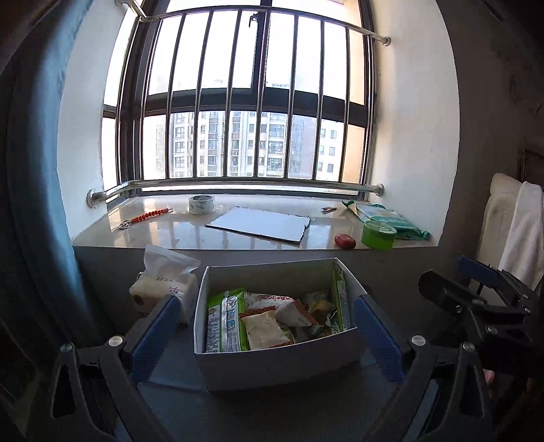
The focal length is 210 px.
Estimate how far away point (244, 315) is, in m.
0.31
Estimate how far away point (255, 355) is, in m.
0.23
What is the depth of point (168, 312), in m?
0.09
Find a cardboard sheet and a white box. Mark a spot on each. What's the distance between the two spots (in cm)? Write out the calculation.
Cardboard sheet: pixel (269, 224), depth ≈ 61.5 cm
White box: pixel (252, 369), depth ≈ 24.6 cm
Offset across the image ≈ 21.7 cm
Depth offset = 61.5 - 24.6 = 36.9 cm
Distance = sqrt(offset across the image^2 + depth offset^2) = sqrt(21.7^2 + 36.9^2) = 42.8 cm
